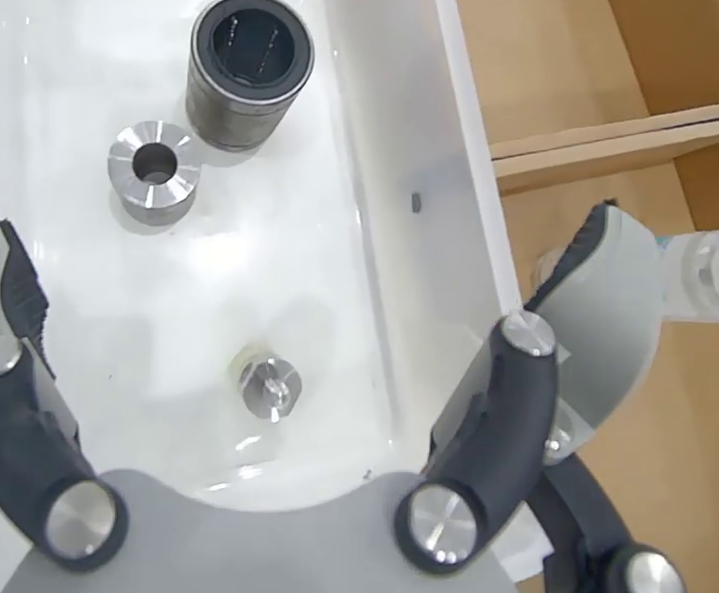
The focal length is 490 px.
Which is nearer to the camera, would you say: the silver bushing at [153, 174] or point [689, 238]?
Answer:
The silver bushing at [153, 174].
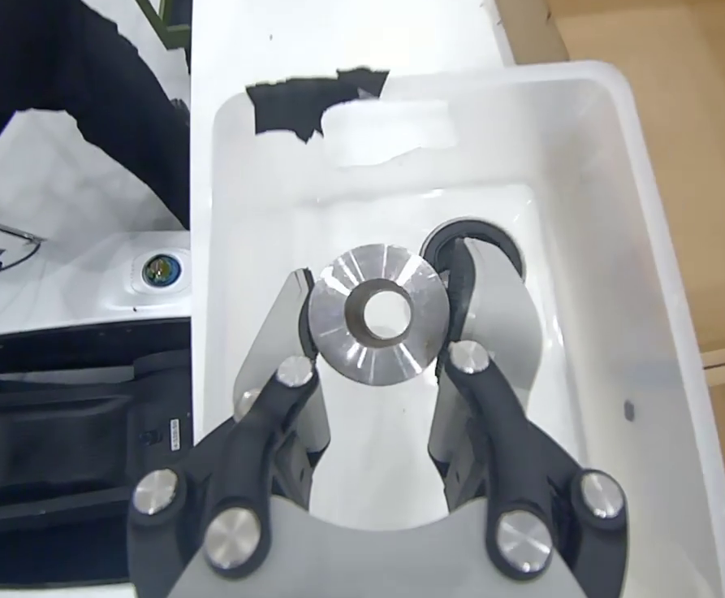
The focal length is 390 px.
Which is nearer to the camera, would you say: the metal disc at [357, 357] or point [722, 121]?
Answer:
The metal disc at [357, 357].
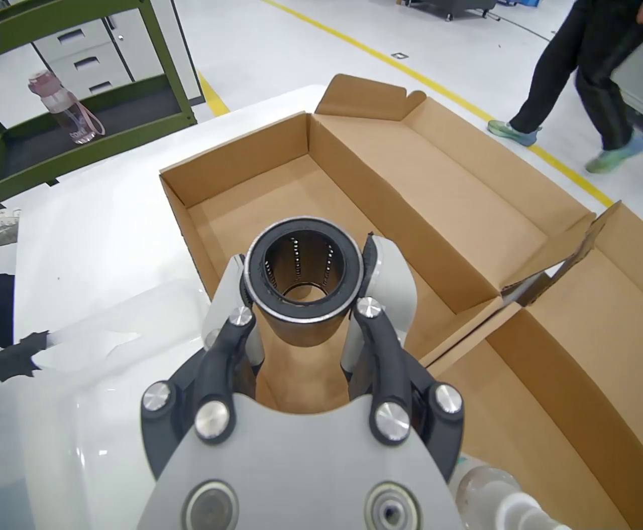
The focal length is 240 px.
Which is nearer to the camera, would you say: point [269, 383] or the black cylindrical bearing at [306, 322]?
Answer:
The black cylindrical bearing at [306, 322].
